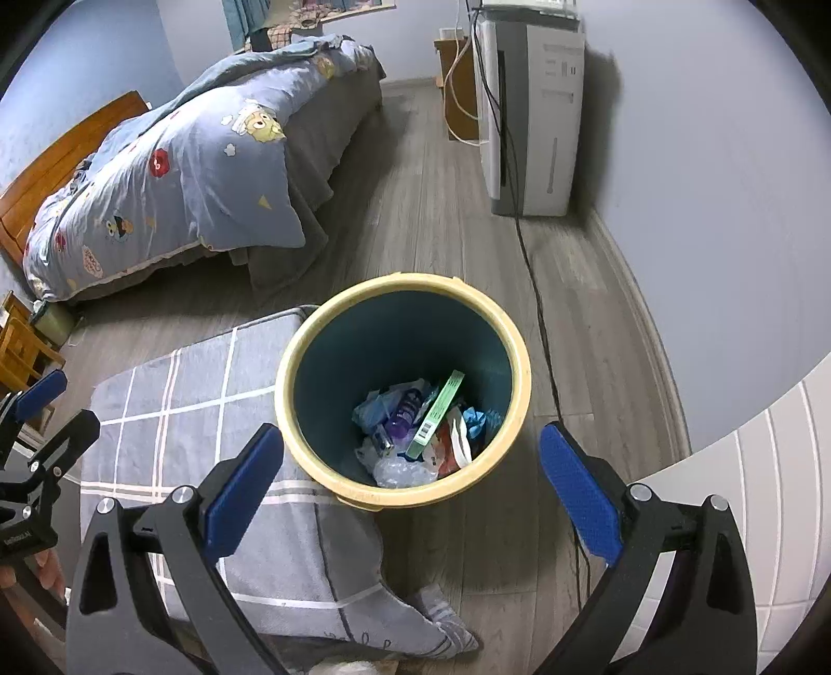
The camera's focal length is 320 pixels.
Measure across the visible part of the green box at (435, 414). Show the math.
Physical span ≈ 14.3 cm
Edge pixels: (410, 458), (460, 372)
Apparent span = √((460 − 410)² + (458 − 372)²) = 99 px
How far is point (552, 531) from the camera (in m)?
0.406
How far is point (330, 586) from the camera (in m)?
0.225
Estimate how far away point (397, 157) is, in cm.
118.9
